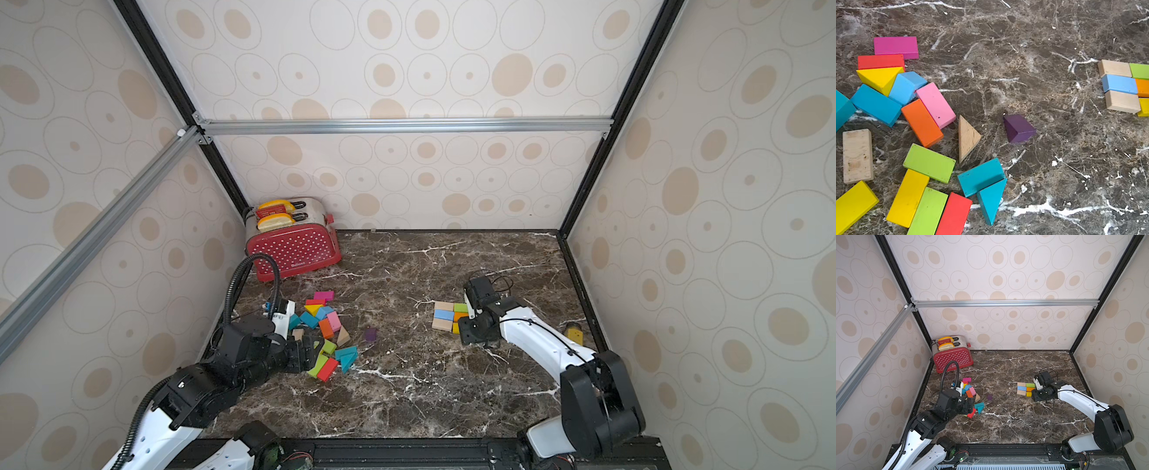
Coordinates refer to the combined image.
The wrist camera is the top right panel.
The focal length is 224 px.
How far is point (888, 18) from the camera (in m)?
0.36
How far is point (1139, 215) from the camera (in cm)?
34.7
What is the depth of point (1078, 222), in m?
0.32
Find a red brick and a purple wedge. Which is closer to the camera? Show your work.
Red brick: at (953, 223), depth ≈ 27.1 cm
Purple wedge: at (1018, 128), depth ≈ 31.4 cm
Comparison: 27.1 < 31.4
Answer: red brick
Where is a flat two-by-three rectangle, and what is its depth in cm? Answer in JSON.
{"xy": [1132, 87], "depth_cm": 41.1}
